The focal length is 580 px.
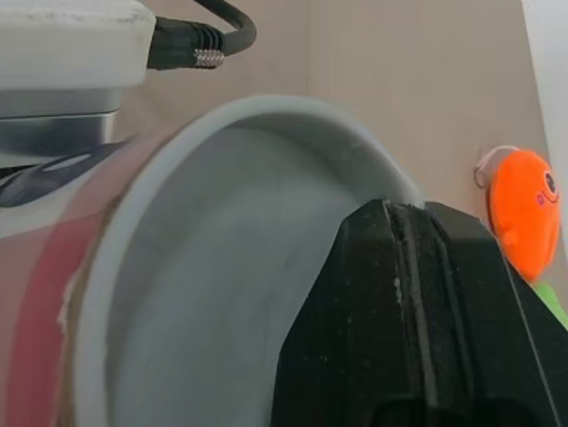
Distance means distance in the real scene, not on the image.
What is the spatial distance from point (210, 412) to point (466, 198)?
0.37 metres

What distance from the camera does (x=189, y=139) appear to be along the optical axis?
7.6 centimetres

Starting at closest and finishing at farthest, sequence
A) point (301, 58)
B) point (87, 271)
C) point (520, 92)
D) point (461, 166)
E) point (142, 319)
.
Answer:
point (87, 271)
point (142, 319)
point (301, 58)
point (461, 166)
point (520, 92)

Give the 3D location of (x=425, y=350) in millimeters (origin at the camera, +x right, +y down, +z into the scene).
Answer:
(15, 14, 59)

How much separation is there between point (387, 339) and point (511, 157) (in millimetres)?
423

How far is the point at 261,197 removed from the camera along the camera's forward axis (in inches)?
3.85

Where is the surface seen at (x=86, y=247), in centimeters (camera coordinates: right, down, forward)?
(-2.1, 0.4, 6.6)

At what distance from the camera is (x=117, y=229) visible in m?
0.07

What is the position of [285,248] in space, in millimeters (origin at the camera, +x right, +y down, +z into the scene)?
(0, 6, 100)

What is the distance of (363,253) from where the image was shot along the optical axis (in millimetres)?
70

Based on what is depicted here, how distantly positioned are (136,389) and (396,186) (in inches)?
2.05

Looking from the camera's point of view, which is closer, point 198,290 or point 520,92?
point 198,290

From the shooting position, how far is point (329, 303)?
0.07 m

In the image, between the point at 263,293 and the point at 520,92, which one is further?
the point at 520,92

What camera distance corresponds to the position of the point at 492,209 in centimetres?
43.9

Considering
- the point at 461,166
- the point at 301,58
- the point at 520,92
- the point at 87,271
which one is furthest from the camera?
the point at 520,92

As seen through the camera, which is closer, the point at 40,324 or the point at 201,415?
the point at 40,324

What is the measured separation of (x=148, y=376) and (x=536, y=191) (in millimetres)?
407

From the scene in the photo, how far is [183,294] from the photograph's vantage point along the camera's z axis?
0.09 metres

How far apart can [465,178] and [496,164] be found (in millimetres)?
39

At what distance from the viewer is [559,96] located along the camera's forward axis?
1.937 feet

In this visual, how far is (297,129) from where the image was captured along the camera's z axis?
0.10 m

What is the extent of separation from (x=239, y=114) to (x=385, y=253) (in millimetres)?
30
